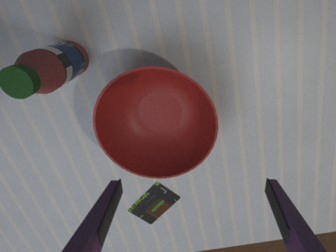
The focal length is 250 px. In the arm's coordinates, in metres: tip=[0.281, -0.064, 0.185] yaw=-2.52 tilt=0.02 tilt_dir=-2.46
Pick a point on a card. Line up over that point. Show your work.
Card: pixel (154, 203)
Where the gripper would land: (191, 95)
Error right in the picture ≈ -0.067 m
Error up in the picture ≈ -0.205 m
Picture right, in the arm's axes = (cos(yaw), sin(yaw)) = (cos(-2.52), sin(-2.52)) = (-0.813, -0.582)
Picture up, in the arm's axes = (-sin(yaw), cos(yaw)) = (0.582, -0.813)
Move = error right × picture right + error up × picture up = -0.067 × (-0.813, -0.582) + (-0.205) × (0.582, -0.813) = (-0.065, 0.206) m
Goal = tip + move = (0.281, -0.064) + (-0.065, 0.206) = (0.216, 0.142) m
Distance to move = √((-0.065)² + 0.206²) = 0.216 m
Lined up before moving (within 0.02 m)? 0.216 ≥ 0.02, so no
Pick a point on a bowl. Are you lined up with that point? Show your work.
Bowl: pixel (156, 122)
Where the gripper would land: (191, 95)
Error right in the picture ≈ -0.053 m
Error up in the picture ≈ -0.045 m
Picture right, in the arm's axes = (cos(yaw), sin(yaw)) = (cos(-2.52), sin(-2.52)) = (-0.813, -0.582)
Picture up, in the arm's axes = (-sin(yaw), cos(yaw)) = (0.582, -0.813)
Move = error right × picture right + error up × picture up = -0.053 × (-0.813, -0.582) + (-0.045) × (0.582, -0.813) = (0.017, 0.067) m
Goal = tip + move = (0.281, -0.064) + (0.017, 0.067) = (0.298, 0.003) m
Distance to move = √(0.017² + 0.067²) = 0.069 m
Lined up (within 0.02 m)? 0.069 ≥ 0.02, so no
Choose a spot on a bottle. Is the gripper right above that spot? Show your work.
Bottle: pixel (44, 69)
Where the gripper would land: (191, 95)
Error right in the picture ≈ -0.142 m
Error up in the picture ≈ 0.055 m
Picture right, in the arm's axes = (cos(yaw), sin(yaw)) = (cos(-2.52), sin(-2.52)) = (-0.813, -0.582)
Picture up, in the arm's axes = (-sin(yaw), cos(yaw)) = (0.582, -0.813)
Move = error right × picture right + error up × picture up = -0.142 × (-0.813, -0.582) + 0.055 × (0.582, -0.813) = (0.147, 0.038) m
Goal = tip + move = (0.281, -0.064) + (0.147, 0.038) = (0.428, -0.026) m
Distance to move = √(0.147² + 0.038²) = 0.152 m
Lined up (within 0.02 m)? 0.152 ≥ 0.02, so no
